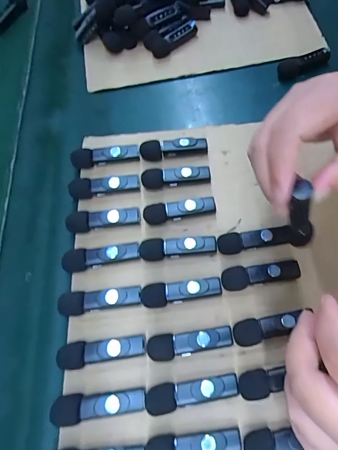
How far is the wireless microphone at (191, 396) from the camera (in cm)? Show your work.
Edge pixels: (145, 403), (237, 381)
True size across the view ≈ 6.9 cm
Size in the image = √((237 - 145)² + (403 - 381)²) = 95 px
Focal length ≈ 330 px
Distance from the camera = focal length × true size / size in the image = 330 × 6.9 / 95 = 24.0 cm
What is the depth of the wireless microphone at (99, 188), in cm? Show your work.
Edge pixels: (68, 191), (139, 180)
True size across the view ≈ 6.8 cm
Size in the image = √((139 - 68)² + (191 - 180)²) = 72 px
Distance from the camera = focal length × true size / size in the image = 330 × 6.8 / 72 = 31.2 cm
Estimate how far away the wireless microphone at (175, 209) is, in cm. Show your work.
Edge pixels: (143, 217), (215, 202)
True size across the view ≈ 6.7 cm
Size in the image = √((215 - 143)² + (217 - 202)²) = 74 px
Distance from the camera = focal length × true size / size in the image = 330 × 6.7 / 74 = 29.9 cm
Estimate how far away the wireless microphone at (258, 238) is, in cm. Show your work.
Edge pixels: (217, 245), (291, 236)
True size across the view ≈ 6.6 cm
Size in the image = √((291 - 217)² + (245 - 236)²) = 75 px
Distance from the camera = focal length × true size / size in the image = 330 × 6.6 / 75 = 29.0 cm
